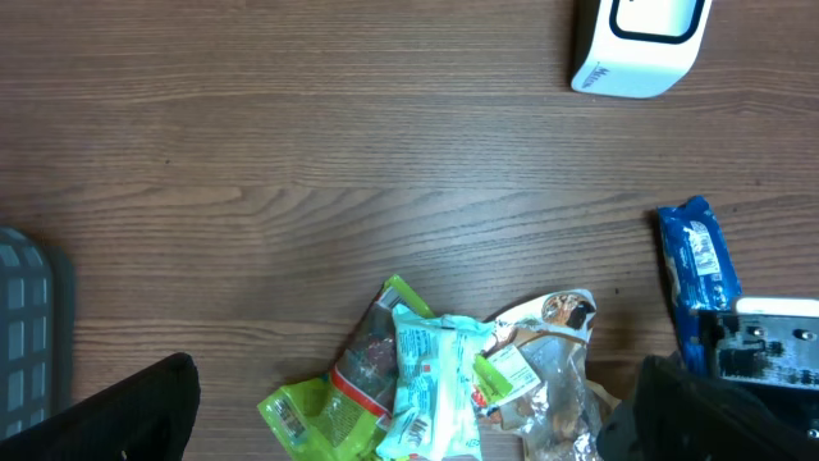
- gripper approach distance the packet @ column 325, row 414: 165 mm
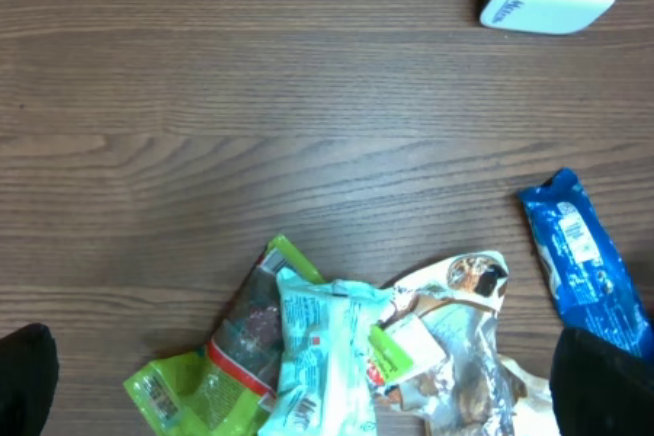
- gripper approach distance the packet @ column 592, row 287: 219 mm
